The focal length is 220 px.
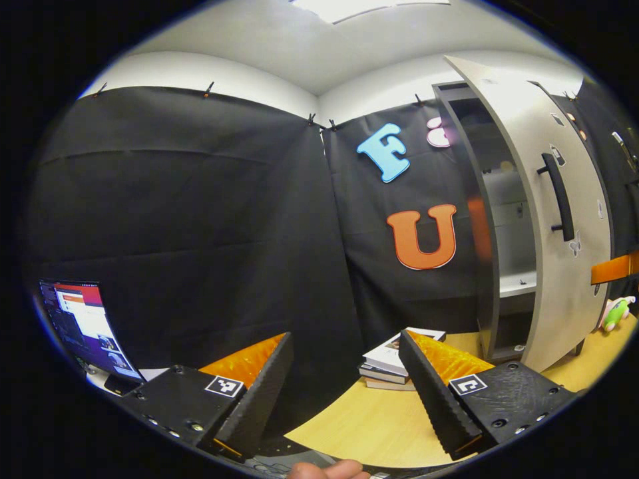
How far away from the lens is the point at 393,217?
2.962 feet

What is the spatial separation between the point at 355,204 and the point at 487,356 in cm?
89.7

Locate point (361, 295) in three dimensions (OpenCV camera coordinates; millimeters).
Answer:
(198, 308, 973)

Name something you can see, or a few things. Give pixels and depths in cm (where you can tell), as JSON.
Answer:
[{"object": "monitor", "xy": [86, 326]}, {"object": "dark handle", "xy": [558, 196]}, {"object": "grey cabinet", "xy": [492, 266], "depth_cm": 33.8}, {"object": "pale wooden table", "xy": [365, 426]}]

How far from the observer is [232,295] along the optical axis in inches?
26.97

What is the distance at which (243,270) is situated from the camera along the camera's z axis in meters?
0.73

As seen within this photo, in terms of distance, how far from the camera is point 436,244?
78.0 centimetres

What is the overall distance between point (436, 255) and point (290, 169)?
2.518 ft

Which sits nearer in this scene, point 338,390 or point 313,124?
point 338,390

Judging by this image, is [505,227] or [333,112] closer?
[505,227]

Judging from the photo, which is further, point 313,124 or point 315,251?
point 313,124

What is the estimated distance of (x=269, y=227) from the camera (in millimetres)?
818

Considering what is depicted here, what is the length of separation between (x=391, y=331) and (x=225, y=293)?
2.489 feet

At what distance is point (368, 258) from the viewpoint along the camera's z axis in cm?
95.8

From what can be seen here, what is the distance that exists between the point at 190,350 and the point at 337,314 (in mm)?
666

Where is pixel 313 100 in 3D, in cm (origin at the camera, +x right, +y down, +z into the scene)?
(-12.0, -153.0, 166.3)

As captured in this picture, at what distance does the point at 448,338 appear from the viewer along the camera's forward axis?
0.67m

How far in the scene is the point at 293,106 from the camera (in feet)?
4.95
